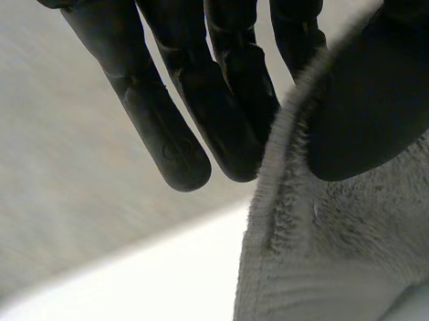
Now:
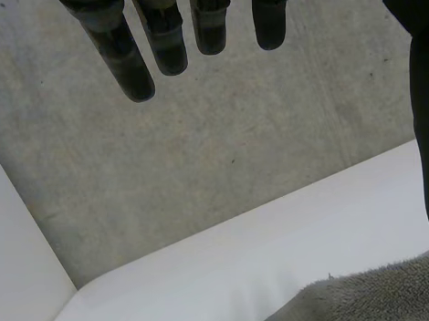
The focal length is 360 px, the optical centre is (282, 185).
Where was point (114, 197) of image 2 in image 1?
[46, 203]
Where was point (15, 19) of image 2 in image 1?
out of view
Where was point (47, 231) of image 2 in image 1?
out of view
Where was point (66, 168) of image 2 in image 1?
out of view
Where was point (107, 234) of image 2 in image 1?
[36, 248]
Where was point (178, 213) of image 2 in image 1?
[124, 223]
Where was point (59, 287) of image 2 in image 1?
out of view
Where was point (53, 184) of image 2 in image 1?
out of view
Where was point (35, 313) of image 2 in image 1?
out of view
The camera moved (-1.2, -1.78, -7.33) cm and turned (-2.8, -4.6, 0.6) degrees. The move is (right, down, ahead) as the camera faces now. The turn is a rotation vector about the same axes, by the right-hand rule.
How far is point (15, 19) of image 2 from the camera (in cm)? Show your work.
Match in image 1: out of view, so can't triangulate
Depth by eye ≈ 56.5 cm
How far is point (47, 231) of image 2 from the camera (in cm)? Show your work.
Match in image 1: out of view, so can't triangulate
Depth by eye ≈ 63.5 cm
